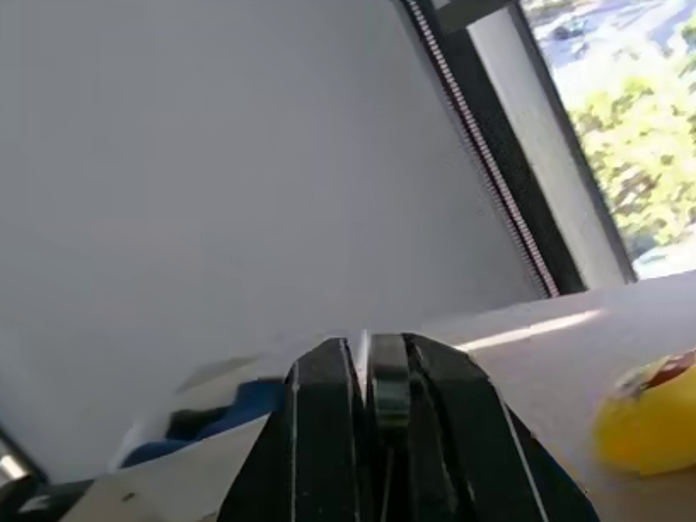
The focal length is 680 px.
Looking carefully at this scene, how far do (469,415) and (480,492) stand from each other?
0.01m

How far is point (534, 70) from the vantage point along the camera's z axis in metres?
0.94

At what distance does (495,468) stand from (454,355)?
0.81 inches

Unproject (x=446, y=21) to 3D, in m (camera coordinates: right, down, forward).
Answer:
(0.100, -0.246, 0.715)

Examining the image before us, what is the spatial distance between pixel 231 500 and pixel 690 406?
36.4cm

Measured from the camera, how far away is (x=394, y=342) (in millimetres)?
90

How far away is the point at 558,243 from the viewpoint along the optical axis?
827mm

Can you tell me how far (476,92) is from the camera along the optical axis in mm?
773

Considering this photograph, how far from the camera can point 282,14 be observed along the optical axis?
0.84 meters

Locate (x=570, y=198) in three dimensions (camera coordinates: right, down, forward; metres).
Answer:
(0.292, -0.081, 0.911)

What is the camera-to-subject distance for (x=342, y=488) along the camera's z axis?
0.212ft

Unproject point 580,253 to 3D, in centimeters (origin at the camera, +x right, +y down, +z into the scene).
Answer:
(29.1, -0.9, 86.6)

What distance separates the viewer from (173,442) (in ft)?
1.95

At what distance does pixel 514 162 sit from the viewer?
800 millimetres

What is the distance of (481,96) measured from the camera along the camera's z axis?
77.3 centimetres
